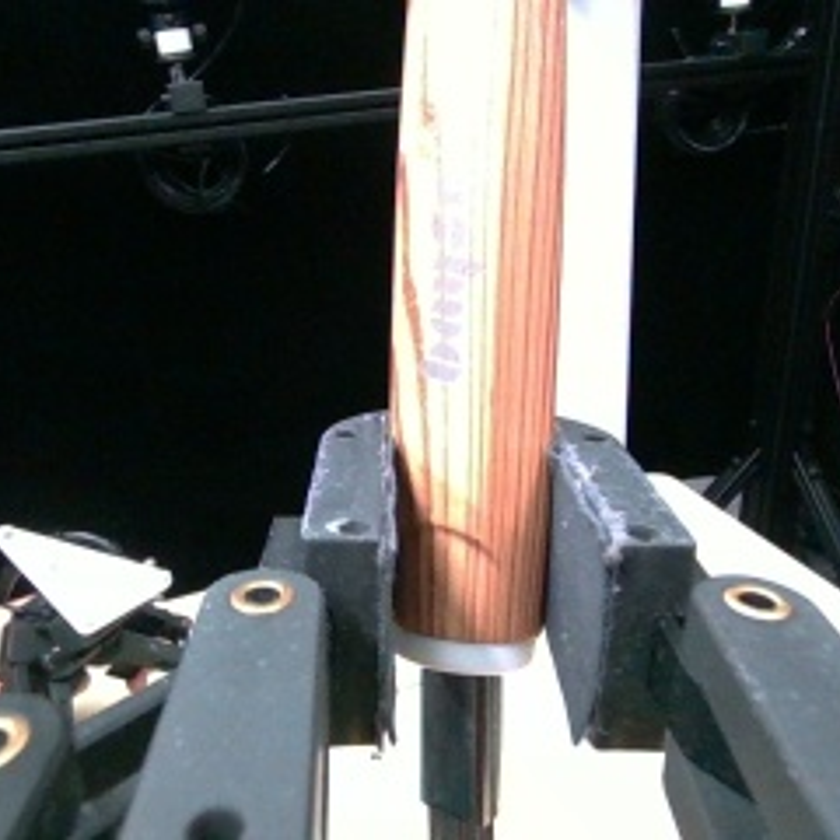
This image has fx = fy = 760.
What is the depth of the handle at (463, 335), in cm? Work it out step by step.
Physical size ~ 2.0 cm
Edges: (394, 333), (559, 338)
Apparent size = sqrt((559 - 394)**2 + (338 - 333)**2) = 165 px
Distance from the camera = focal length * physical size / apparent size = 760 * 2.0 / 165 = 9.2 cm
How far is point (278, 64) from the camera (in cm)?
103.5
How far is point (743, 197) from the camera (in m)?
1.352
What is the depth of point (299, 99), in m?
1.029
